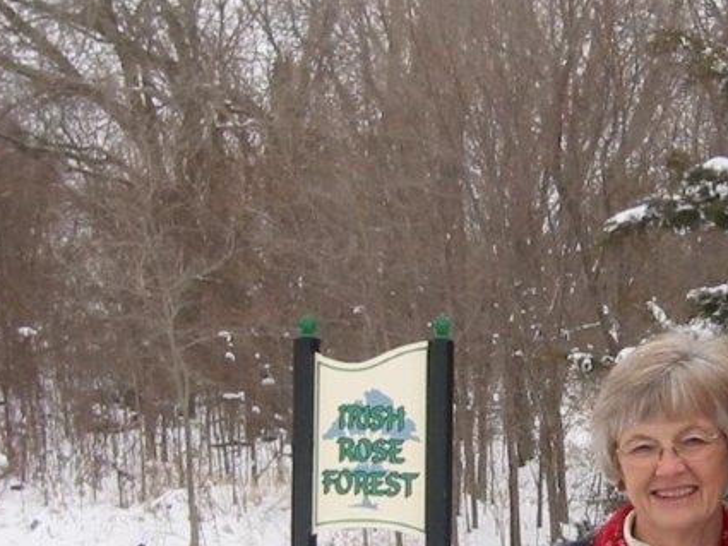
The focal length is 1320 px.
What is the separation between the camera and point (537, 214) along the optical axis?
1285 centimetres

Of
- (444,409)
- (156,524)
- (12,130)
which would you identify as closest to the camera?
(444,409)

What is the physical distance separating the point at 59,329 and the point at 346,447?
14.8 meters

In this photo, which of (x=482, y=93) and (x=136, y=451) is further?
(x=136, y=451)

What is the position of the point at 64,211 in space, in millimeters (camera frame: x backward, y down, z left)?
(-22266, -956, 4771)

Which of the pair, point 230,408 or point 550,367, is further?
point 230,408

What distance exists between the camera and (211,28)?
815 inches

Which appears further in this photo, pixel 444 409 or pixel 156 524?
pixel 156 524

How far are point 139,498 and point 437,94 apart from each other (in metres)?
6.96

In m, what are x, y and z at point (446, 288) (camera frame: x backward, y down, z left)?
(-13.28, 0.16, -0.83)

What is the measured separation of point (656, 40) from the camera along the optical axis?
899cm

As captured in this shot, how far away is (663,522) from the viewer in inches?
83.7

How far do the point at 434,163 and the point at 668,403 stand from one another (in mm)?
11227

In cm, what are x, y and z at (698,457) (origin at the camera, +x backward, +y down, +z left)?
(-214, 31, -55)

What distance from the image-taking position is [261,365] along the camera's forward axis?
17.7 m

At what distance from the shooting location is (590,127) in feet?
41.3

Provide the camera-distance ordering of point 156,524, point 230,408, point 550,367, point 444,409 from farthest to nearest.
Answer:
1. point 230,408
2. point 156,524
3. point 550,367
4. point 444,409

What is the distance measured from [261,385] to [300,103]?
3.72m

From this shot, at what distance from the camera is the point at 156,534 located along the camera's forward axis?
47.0ft

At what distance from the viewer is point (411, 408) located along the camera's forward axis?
726 centimetres

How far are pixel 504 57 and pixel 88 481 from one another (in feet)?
29.3

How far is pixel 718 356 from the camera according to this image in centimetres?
220

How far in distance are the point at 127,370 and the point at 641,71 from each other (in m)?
10.0
